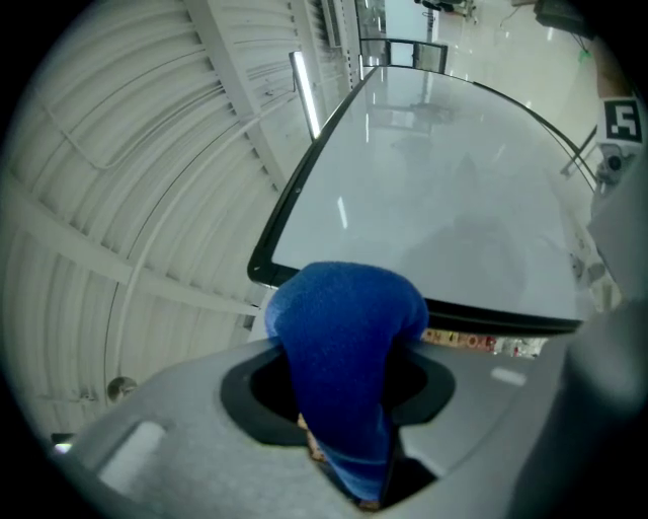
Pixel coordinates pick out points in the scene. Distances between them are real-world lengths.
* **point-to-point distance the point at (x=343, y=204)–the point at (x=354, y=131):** 16.2 cm
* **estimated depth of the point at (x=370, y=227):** 14.8 cm
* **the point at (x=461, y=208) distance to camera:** 14.6 cm
